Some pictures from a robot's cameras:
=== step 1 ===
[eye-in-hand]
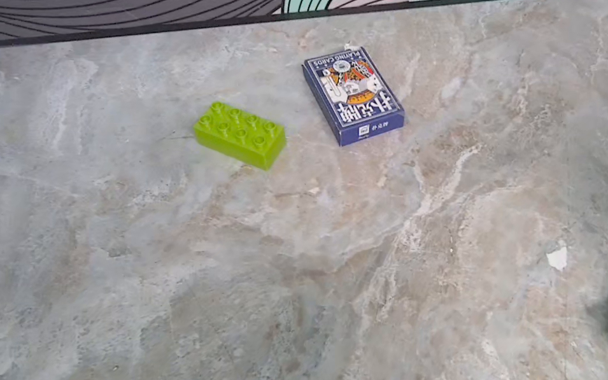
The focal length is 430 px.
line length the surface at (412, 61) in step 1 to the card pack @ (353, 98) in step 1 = 3.8 inches
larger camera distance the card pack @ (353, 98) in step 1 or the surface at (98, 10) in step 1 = the surface at (98, 10) in step 1
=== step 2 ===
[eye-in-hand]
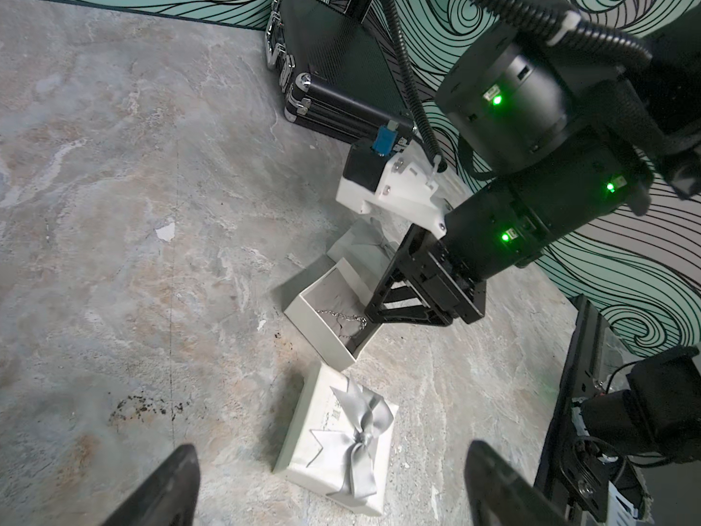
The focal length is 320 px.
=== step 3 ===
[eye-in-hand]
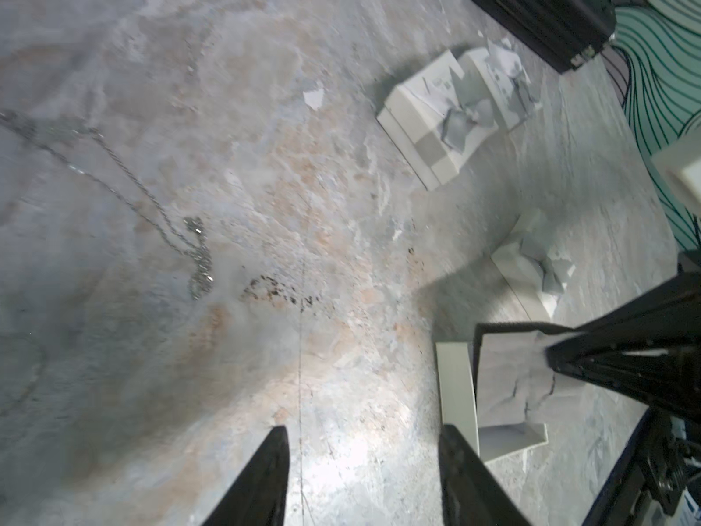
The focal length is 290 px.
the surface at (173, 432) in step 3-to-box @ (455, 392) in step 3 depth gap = 2.2 inches
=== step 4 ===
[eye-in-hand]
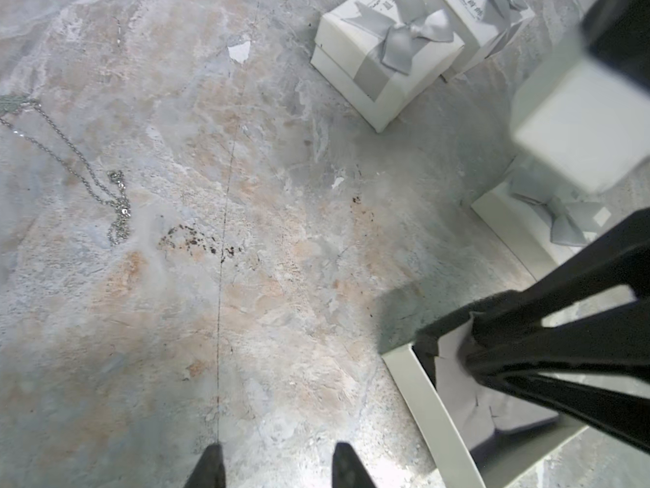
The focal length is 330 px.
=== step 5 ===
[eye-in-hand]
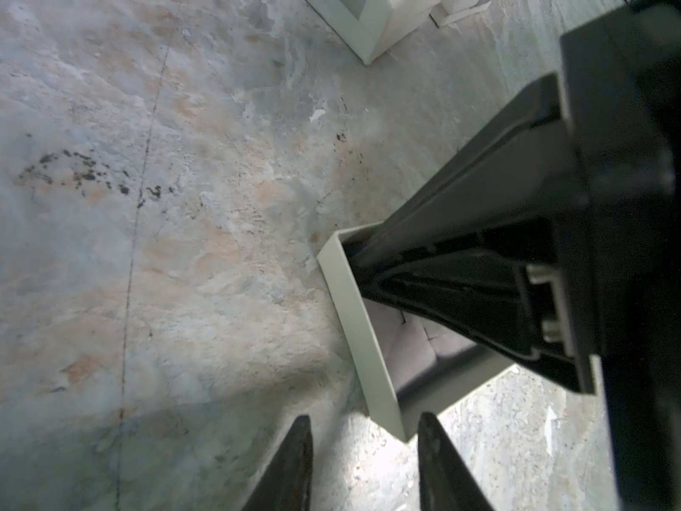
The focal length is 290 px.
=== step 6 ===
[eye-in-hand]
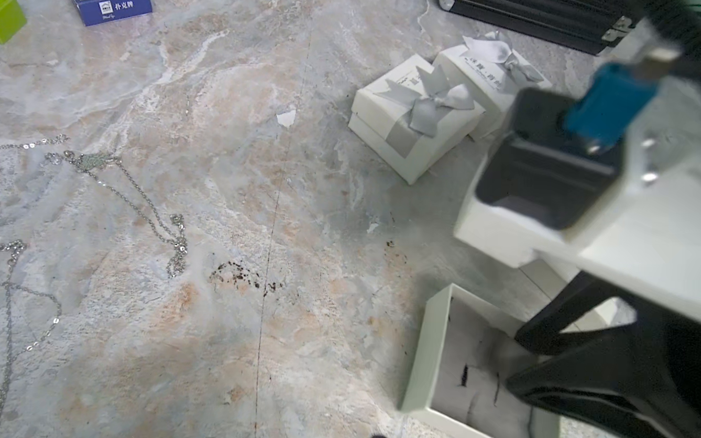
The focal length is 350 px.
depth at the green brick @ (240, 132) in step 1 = 13.8 inches
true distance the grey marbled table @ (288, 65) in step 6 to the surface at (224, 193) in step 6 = 5.7 inches
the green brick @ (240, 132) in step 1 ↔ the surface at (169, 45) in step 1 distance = 6.2 inches
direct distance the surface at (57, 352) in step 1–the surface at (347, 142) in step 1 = 9.2 inches
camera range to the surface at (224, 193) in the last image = 9.5 inches
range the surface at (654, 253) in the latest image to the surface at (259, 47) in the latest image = 12.3 inches
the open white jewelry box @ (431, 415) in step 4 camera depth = 7.0 inches
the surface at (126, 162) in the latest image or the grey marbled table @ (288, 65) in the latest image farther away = the grey marbled table @ (288, 65) in the latest image
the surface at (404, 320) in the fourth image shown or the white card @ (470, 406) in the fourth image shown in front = the white card @ (470, 406) in the fourth image shown
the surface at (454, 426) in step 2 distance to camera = 12.9 inches
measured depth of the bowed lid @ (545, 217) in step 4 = 9.8 inches
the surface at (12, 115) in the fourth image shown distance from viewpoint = 6.6 inches
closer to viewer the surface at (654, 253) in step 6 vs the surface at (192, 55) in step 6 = the surface at (654, 253) in step 6
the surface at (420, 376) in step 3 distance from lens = 8.3 inches
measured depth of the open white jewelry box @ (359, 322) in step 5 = 4.4 inches
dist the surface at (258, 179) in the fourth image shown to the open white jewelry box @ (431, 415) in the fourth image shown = 6.3 inches
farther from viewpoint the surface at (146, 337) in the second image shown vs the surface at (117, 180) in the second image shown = the surface at (117, 180) in the second image shown
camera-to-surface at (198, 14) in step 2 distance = 20.0 inches
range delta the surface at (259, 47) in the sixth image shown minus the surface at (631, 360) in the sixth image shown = 7.1 inches
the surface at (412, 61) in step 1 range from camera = 16.4 inches
